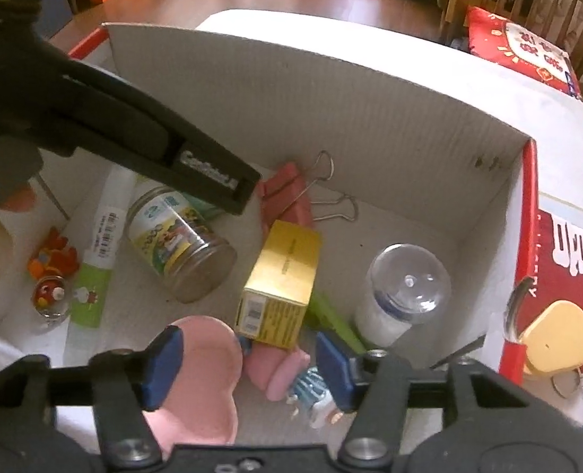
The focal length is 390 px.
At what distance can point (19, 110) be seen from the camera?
70 millimetres

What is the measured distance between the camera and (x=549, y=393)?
214 millimetres

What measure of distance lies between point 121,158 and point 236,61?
6.02 inches

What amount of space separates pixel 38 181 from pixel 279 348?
0.185 metres

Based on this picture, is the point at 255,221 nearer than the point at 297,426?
No

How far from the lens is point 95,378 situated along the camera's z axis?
0.247 feet

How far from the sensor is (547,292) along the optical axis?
0.830 ft

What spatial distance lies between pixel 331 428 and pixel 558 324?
0.555 feet

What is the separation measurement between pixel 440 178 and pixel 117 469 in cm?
22.8

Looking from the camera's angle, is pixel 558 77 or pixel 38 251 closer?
pixel 38 251

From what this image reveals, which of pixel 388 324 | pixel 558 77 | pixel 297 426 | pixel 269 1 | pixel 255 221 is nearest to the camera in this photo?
pixel 388 324

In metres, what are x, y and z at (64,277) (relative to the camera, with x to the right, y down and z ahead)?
(-0.151, 0.028, 0.234)

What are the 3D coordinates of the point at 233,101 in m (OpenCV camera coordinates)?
(-0.037, -0.089, 0.249)

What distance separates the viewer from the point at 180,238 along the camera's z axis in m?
0.211

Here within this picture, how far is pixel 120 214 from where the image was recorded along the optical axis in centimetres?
20.6

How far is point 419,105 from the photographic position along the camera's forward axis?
7.84 inches

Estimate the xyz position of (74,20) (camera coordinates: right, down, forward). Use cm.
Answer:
(-121.0, -126.3, 177.9)

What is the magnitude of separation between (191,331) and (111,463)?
141 millimetres

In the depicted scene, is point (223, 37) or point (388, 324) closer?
point (388, 324)

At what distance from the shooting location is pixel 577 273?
0.262m

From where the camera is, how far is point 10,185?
9.4cm

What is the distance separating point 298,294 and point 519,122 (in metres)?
0.319

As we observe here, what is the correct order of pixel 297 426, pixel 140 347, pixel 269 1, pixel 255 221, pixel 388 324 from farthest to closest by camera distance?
pixel 269 1
pixel 255 221
pixel 140 347
pixel 297 426
pixel 388 324
